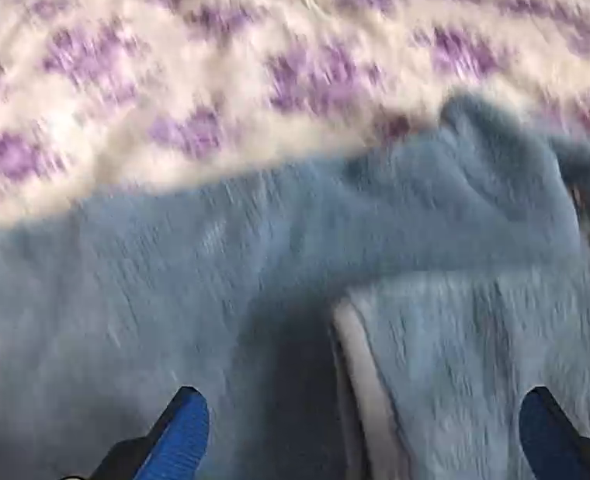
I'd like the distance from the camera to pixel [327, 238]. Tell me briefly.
Close to 18.0 cm.
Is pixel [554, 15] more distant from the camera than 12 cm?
yep
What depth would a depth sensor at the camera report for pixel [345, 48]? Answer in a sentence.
It's roughly 27.4 cm from the lens.
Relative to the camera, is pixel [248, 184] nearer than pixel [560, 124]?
yep
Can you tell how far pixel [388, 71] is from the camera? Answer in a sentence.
The camera is 26.6 cm from pixel [388, 71].
